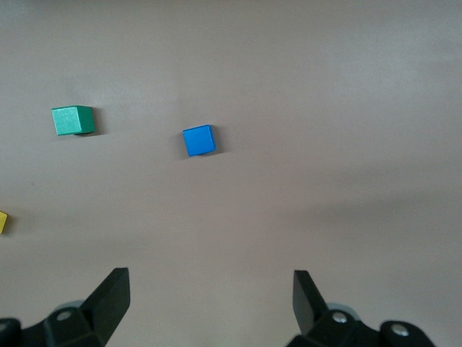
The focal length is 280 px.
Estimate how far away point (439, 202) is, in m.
0.572
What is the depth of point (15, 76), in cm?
54.6
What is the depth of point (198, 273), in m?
0.612
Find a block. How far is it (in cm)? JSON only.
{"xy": [73, 119], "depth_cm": 50.8}
